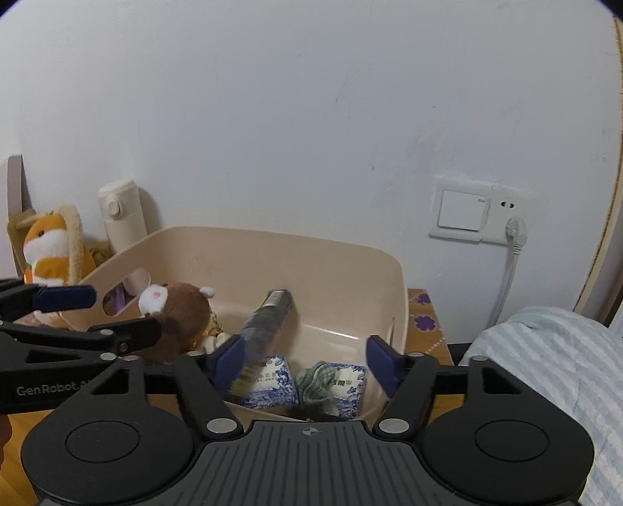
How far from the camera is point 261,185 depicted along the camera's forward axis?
1.276ft

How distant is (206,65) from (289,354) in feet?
1.26

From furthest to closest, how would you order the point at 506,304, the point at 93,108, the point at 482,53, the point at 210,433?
the point at 506,304 > the point at 93,108 > the point at 482,53 > the point at 210,433

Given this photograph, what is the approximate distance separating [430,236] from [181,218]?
0.38 meters

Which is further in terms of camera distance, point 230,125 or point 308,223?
point 308,223

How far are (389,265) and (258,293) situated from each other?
6.73 inches

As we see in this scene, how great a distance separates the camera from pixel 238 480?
38 millimetres

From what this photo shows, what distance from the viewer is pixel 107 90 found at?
32.3 cm

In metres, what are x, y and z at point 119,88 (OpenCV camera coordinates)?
(-0.292, -0.260, 0.323)

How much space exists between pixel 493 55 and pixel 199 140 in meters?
0.42

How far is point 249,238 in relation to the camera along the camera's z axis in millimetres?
332

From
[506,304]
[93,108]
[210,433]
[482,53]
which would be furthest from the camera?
[506,304]

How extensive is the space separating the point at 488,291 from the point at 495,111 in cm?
29.3

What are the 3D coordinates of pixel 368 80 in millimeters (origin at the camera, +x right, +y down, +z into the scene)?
(70, -216, 314)

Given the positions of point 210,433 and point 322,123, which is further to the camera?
point 322,123

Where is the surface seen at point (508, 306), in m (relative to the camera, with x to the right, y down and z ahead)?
(0.360, 0.090, 0.437)

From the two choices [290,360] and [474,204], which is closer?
[290,360]

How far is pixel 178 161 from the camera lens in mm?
377

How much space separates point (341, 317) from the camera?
0.34 m

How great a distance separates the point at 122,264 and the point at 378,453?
337mm

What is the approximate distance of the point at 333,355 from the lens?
1.023 feet

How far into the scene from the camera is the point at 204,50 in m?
0.30

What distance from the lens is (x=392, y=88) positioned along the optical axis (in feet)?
1.03
